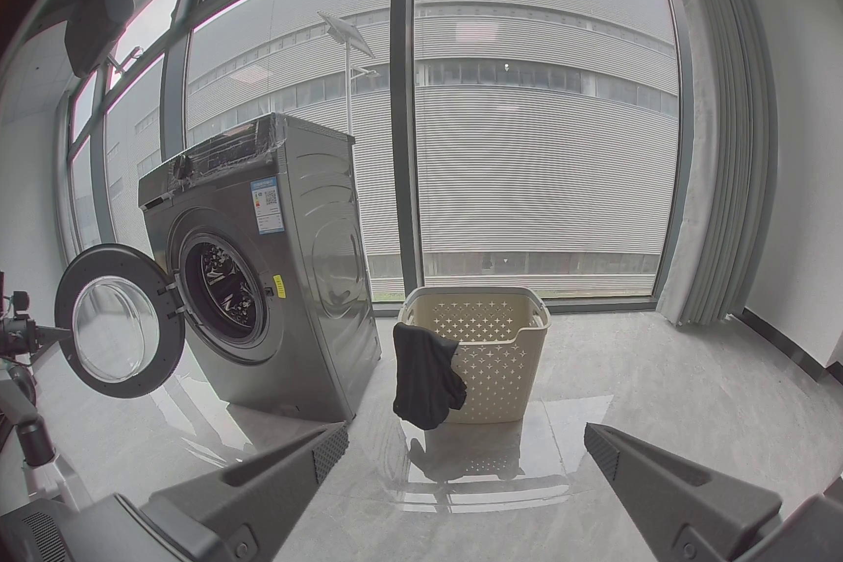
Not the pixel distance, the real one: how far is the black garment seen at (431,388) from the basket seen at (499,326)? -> Looks like 34.7 cm.
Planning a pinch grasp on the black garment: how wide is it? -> 15.5 cm wide.
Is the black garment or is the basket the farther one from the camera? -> I'd go with the basket.
